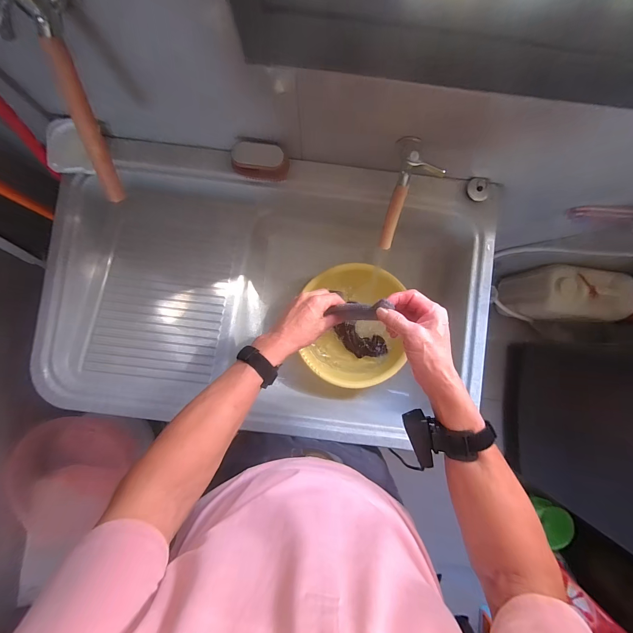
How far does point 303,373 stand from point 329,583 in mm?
585

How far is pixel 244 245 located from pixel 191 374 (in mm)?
315

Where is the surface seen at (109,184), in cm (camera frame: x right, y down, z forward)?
(-31.6, -20.1, 44.6)

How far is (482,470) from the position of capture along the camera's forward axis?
0.34 m

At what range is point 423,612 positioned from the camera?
22.9cm

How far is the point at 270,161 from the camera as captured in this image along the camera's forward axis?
558mm

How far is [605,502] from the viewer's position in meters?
0.90

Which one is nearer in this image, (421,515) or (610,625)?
(421,515)

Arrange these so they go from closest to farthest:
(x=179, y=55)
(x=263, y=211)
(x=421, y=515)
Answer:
(x=179, y=55) → (x=421, y=515) → (x=263, y=211)

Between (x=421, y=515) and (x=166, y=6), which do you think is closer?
(x=166, y=6)

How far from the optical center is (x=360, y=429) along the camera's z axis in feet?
1.90

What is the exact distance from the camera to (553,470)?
1066 millimetres

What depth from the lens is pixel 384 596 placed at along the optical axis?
226 mm

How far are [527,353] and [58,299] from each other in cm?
153.4

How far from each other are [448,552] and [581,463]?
0.84 m

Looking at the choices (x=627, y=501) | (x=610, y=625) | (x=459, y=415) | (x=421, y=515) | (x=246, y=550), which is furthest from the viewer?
(x=610, y=625)

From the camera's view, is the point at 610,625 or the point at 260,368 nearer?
the point at 260,368

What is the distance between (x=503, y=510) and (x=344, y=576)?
0.20m

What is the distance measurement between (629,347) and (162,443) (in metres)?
1.65

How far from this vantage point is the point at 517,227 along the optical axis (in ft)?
3.38

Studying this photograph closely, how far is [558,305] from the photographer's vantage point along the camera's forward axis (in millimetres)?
1042

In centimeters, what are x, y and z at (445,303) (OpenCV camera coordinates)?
(31.8, -3.1, 71.7)

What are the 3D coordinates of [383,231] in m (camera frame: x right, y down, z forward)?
(0.134, -0.170, 0.583)
